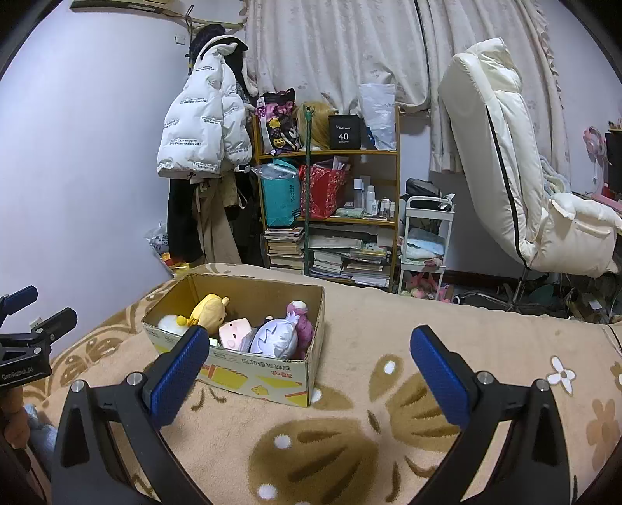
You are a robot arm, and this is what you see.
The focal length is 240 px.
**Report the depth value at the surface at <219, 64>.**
Approximately 0.828 m.

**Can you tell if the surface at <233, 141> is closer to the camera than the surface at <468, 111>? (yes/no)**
No.

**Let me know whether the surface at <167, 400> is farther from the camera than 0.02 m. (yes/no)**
Yes.

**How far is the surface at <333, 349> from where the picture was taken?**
Approximately 0.391 m.

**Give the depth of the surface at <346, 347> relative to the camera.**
Approximately 0.393 m.

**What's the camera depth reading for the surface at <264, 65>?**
Approximately 1.049 m.

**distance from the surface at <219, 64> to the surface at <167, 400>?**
Approximately 1.324 m.

